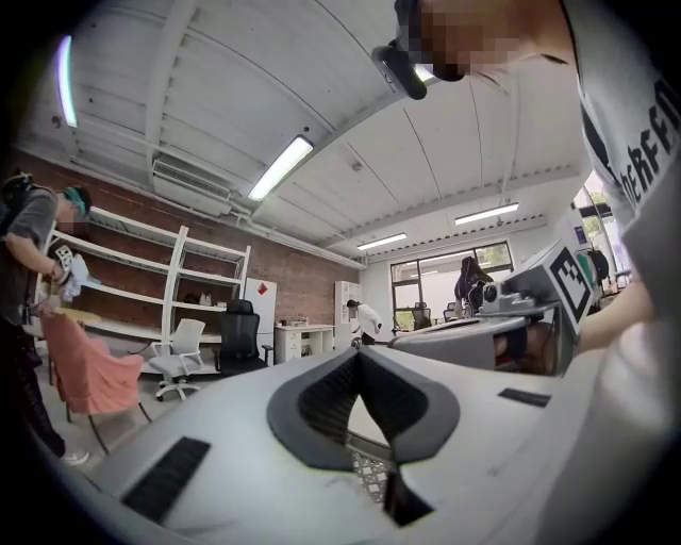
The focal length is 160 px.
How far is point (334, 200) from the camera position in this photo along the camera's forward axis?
8.563ft

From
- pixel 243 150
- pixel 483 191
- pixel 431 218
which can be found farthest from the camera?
pixel 431 218

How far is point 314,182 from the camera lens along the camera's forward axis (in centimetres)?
217.4

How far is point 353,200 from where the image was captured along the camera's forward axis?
261.5 centimetres

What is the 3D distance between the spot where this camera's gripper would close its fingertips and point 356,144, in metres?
2.090

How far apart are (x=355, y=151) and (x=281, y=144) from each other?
87.4 centimetres

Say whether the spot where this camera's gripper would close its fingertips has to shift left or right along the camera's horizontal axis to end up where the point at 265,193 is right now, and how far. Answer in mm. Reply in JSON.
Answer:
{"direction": "left", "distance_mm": 1070}

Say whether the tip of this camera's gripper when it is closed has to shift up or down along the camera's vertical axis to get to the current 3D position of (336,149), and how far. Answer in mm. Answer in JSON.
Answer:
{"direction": "up", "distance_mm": 1465}

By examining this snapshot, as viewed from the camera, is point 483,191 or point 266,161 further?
point 483,191

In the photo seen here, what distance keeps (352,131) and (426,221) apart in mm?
2650

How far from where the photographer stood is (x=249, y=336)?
5.612 ft

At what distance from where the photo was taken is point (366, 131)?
141.4 cm

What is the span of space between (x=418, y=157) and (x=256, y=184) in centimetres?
201.7

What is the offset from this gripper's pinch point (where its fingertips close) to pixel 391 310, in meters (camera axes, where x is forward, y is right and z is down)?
(4.581, 1.268, 1.170)

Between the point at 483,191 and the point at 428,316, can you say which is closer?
the point at 483,191

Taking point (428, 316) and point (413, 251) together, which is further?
point (413, 251)

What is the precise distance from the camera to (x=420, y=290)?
4445 mm

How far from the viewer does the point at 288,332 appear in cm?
250.6

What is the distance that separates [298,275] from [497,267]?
16.168 feet

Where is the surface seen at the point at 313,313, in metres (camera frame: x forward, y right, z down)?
(3.747, -0.835, 1.052)

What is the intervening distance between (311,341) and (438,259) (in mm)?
3952

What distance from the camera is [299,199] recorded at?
253.7 centimetres

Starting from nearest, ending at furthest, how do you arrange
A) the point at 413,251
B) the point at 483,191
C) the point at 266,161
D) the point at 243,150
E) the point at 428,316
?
1. the point at 243,150
2. the point at 266,161
3. the point at 483,191
4. the point at 428,316
5. the point at 413,251

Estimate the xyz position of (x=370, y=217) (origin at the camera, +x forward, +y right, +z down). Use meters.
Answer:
(3.129, 0.446, -1.034)

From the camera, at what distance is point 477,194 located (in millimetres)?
2061

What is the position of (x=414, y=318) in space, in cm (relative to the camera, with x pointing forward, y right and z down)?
(413.5, 179.3, 134.3)

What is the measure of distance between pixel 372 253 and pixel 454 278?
100.01 inches
